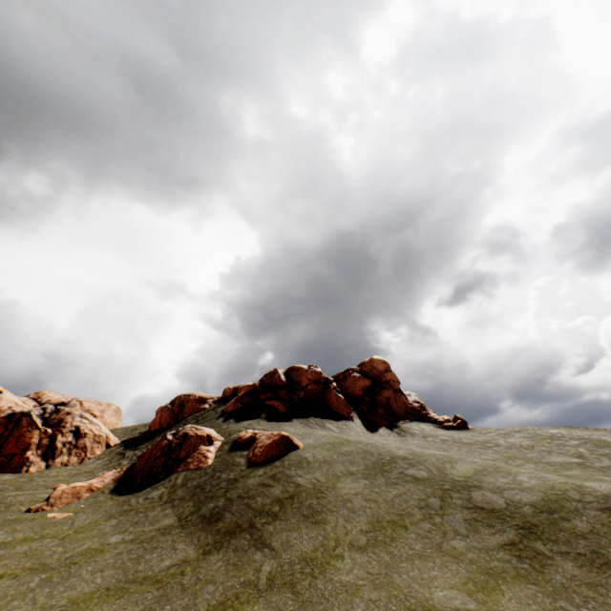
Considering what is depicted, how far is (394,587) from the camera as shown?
8508mm

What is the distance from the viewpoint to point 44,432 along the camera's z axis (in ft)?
85.8

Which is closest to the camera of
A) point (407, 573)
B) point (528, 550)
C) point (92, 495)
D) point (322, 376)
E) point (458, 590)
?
point (458, 590)

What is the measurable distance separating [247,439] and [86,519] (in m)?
8.44

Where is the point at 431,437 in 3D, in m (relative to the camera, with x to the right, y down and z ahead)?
(11.05, 11.64, 26.89)

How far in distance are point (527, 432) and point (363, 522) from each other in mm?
24387

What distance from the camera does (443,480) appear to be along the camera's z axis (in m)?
14.5

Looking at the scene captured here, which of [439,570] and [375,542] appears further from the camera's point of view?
[375,542]

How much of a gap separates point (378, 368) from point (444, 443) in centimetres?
1227

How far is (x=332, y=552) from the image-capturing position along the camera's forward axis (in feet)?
32.6

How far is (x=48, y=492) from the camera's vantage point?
1917 centimetres

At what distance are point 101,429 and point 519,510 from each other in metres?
33.9

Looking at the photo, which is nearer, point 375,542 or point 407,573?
point 407,573

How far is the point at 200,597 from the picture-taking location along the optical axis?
8.63m

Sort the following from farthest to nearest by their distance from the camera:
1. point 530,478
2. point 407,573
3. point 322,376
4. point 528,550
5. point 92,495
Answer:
point 322,376 > point 92,495 > point 530,478 > point 528,550 > point 407,573

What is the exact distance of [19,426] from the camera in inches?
1017

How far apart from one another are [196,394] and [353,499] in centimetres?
2548

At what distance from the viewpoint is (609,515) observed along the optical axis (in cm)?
1102

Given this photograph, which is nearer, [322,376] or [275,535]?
[275,535]

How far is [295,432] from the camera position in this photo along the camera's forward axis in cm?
2119

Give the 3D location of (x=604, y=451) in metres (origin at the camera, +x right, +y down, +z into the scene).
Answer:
(21.17, 10.30, 21.61)

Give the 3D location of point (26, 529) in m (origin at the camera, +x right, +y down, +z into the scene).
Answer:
(-12.65, 10.14, 13.84)

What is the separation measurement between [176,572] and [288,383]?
20393 millimetres
